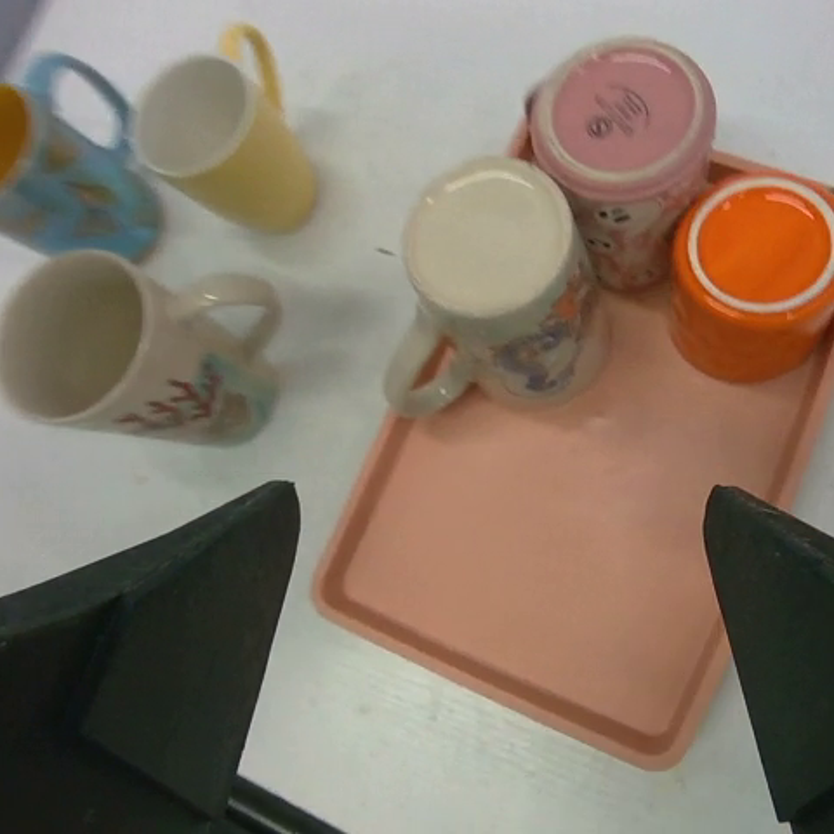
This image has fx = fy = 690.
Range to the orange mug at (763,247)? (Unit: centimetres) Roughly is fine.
32cm
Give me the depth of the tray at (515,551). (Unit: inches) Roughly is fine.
16in
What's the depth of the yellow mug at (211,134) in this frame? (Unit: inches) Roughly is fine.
18in
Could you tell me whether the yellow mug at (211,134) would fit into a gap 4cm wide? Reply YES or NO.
NO
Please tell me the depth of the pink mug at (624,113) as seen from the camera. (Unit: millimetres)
317mm
